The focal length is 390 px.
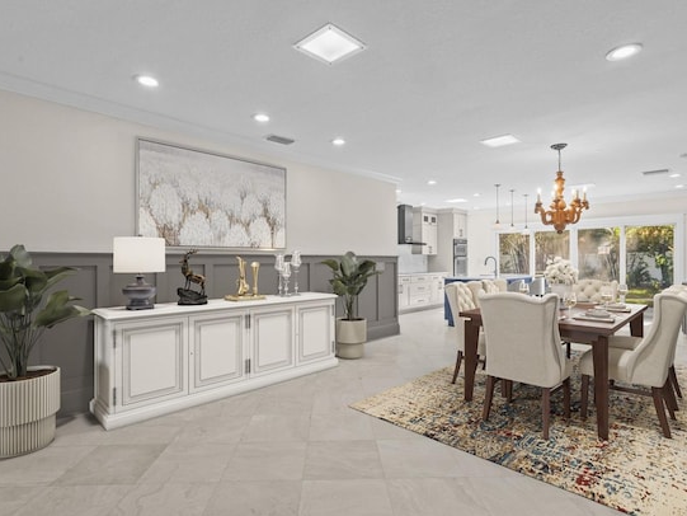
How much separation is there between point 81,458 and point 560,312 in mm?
3763

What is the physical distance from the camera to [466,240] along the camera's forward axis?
10551 mm

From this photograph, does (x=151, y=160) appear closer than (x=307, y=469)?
No

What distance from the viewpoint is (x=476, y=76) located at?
2845 mm

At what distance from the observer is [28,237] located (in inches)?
116

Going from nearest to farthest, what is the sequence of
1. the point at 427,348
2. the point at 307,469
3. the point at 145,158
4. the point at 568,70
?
the point at 307,469, the point at 568,70, the point at 145,158, the point at 427,348

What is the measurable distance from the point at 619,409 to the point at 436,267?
7246 millimetres

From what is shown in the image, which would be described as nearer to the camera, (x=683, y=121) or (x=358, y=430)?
(x=358, y=430)

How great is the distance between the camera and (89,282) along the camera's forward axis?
3.20m

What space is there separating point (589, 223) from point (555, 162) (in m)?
4.52

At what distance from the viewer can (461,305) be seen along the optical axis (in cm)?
373

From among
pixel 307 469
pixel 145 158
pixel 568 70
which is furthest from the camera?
pixel 145 158

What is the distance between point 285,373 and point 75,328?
1845mm

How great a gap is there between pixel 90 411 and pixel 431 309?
7.48 meters

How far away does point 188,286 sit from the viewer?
360 centimetres

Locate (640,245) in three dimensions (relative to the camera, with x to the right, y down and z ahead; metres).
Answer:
(6.24, -0.25, 8.28)

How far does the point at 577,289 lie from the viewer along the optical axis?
478 cm

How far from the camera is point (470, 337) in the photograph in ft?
10.5

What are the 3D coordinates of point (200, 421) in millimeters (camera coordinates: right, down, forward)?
(-1077, 1225, 2938)

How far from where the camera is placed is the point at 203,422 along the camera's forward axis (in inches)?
115

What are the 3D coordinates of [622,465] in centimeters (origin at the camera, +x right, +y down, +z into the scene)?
(160, 119, 225)

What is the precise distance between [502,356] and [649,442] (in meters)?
1.01
